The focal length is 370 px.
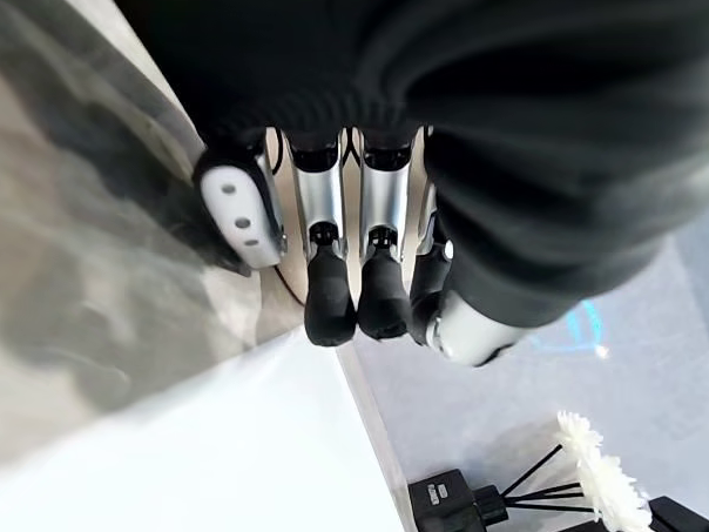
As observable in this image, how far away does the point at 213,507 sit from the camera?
0.128 m

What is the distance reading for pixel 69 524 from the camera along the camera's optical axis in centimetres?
7.6

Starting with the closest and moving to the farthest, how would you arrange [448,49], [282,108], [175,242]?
[448,49] → [282,108] → [175,242]

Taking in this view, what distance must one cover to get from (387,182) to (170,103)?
0.083 m

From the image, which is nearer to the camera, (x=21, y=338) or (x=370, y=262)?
(x=21, y=338)

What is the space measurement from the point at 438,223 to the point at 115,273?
0.101 m

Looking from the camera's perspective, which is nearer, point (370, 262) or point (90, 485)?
point (90, 485)

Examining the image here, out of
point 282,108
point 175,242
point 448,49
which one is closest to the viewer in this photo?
point 448,49

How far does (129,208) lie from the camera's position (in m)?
0.106

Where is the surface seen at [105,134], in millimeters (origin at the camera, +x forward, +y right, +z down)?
(103, -66, -35)

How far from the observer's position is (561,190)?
0.052 metres

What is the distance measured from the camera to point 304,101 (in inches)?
2.72

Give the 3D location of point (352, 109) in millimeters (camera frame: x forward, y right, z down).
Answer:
(68, 0, -28)

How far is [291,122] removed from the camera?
7.6 cm

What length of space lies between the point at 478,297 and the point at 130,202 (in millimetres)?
97

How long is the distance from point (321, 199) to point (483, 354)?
0.078 meters

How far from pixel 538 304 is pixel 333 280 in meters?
0.076

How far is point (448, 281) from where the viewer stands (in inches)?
3.77

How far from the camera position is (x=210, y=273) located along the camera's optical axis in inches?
5.43

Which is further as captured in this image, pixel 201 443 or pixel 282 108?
pixel 201 443

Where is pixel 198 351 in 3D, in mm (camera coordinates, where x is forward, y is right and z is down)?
(127, -54, 30)

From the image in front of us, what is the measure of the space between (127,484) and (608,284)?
11.8 cm

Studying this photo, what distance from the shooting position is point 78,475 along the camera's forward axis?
0.079 meters
